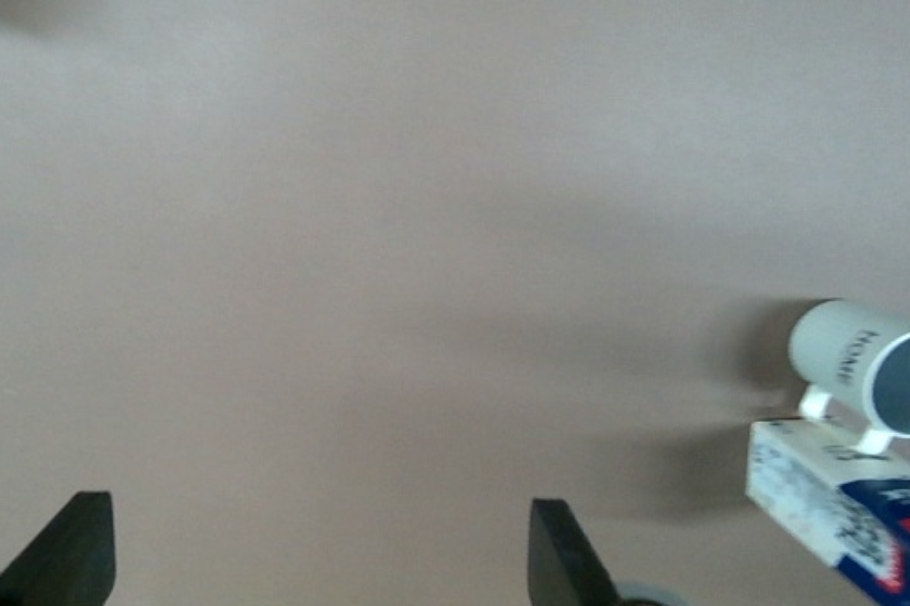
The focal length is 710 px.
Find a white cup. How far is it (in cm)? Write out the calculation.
Location: (874, 362)
Endpoints: (867, 309), (867, 453)
Apparent span = 453 − 309 = 144 px
Real span ≈ 10.9 cm
Depth = focal length × real span ÷ apparent span = 710 × 10.9 ÷ 144 = 53.7 cm
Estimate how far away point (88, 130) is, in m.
0.544
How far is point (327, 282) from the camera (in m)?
0.573
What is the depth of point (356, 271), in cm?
57.2
